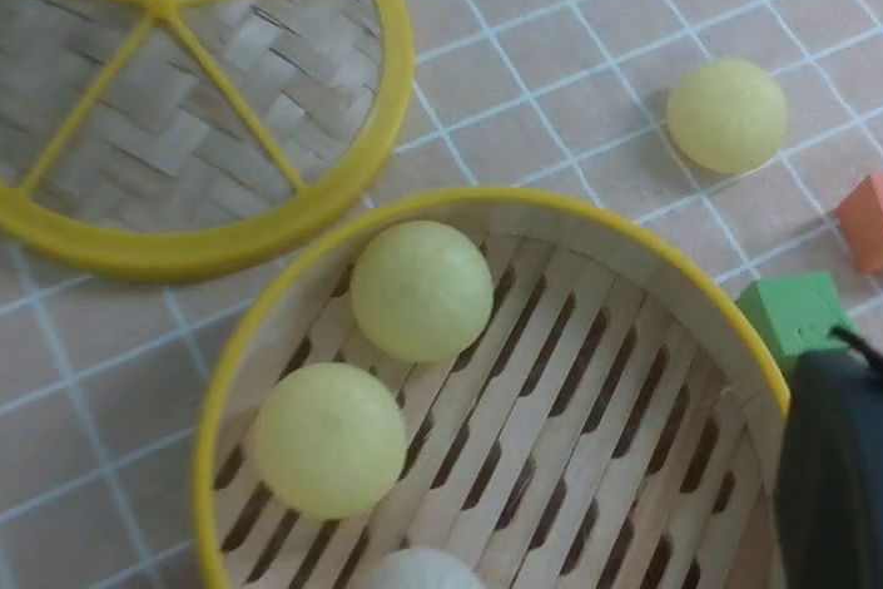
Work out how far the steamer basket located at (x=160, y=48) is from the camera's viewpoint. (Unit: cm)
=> around 47.6 centimeters
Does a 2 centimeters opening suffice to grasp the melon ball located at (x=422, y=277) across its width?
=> no
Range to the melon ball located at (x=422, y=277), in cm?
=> around 41.8 centimeters
